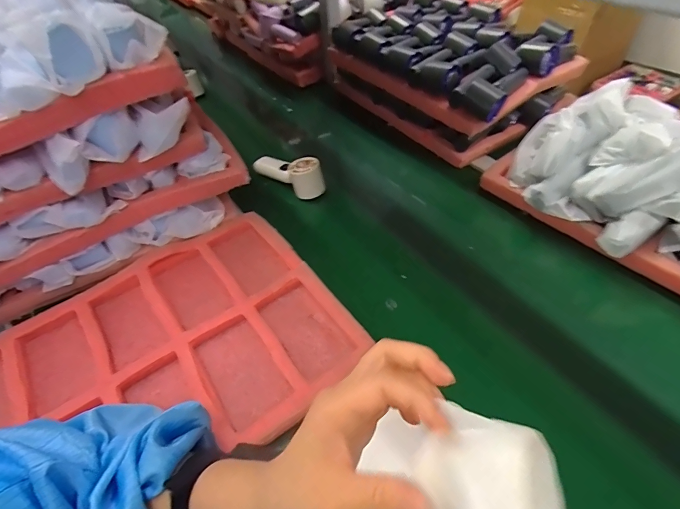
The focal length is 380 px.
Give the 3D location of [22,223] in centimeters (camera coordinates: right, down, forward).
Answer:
(-40.1, -3.9, 47.7)

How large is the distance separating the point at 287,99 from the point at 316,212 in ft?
1.361

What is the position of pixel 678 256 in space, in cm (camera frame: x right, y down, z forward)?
(44.8, 0.3, 49.9)

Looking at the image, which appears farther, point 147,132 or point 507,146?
point 507,146

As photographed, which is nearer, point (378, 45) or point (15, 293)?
point (15, 293)

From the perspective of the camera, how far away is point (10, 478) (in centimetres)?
24.7

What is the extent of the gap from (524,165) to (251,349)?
1.636 feet

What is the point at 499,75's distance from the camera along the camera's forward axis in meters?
0.689

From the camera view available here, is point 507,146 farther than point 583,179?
Yes

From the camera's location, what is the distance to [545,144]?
0.553 meters

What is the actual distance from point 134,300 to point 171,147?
0.224 m

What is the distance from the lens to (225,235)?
60.6 centimetres

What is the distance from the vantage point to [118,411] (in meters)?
0.361

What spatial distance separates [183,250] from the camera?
1.899ft

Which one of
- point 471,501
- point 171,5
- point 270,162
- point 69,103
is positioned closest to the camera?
point 471,501

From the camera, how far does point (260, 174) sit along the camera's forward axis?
2.370 ft

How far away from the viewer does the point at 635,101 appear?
742 mm

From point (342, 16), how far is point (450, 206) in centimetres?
58.1

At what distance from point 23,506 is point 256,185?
0.598 metres

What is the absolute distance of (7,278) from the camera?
0.484 metres

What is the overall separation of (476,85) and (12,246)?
706 millimetres

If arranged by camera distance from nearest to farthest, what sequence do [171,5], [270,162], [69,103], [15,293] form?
[69,103] < [15,293] < [270,162] < [171,5]

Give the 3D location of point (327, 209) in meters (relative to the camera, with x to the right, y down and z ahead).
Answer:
(-0.024, -0.086, 0.715)
